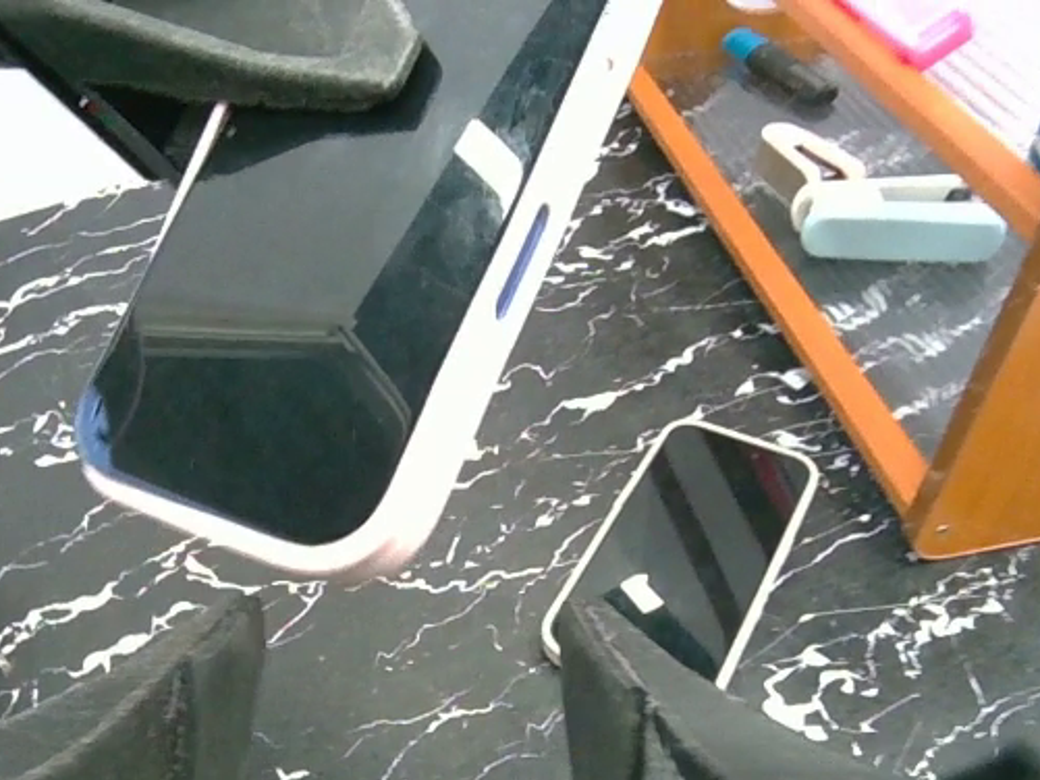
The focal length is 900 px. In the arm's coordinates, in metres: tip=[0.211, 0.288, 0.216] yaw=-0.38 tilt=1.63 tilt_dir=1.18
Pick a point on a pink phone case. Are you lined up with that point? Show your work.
Pink phone case: at (920, 42)
Going straight down, the gripper lands at: (406, 613)
Gap right in the picture ≈ 0.198 m
Gap up in the picture ≈ 0.286 m
Picture right, in the arm's axes = (cos(yaw), sin(yaw)) = (cos(-0.38), sin(-0.38)) = (0.929, -0.371)
Picture up, in the arm's axes = (-sin(yaw), cos(yaw)) = (0.371, 0.929)
Move = gap right · picture right + gap up · picture up = 0.198 · (0.929, -0.371) + 0.286 · (0.371, 0.929) = (0.290, 0.192) m
Goal = tip + move = (0.211, 0.288) + (0.290, 0.192) = (0.501, 0.480) m
Length of the move = √(0.290² + 0.192²) = 0.348 m
Lined up (within 0.02 m)? 0.348 ≥ 0.02, so no
